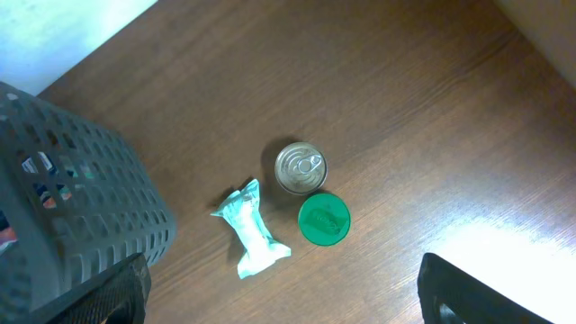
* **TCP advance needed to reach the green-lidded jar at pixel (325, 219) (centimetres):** 23
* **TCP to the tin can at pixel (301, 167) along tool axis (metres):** 0.31
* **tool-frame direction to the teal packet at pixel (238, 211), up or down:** down
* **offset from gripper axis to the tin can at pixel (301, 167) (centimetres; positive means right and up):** [2, -11]
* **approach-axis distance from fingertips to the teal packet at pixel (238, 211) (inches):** 11
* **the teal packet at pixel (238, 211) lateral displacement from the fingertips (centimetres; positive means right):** -7
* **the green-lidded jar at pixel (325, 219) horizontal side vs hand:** right
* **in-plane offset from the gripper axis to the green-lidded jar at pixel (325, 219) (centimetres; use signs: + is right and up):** [5, -15]
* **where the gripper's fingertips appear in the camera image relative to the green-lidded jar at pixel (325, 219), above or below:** below
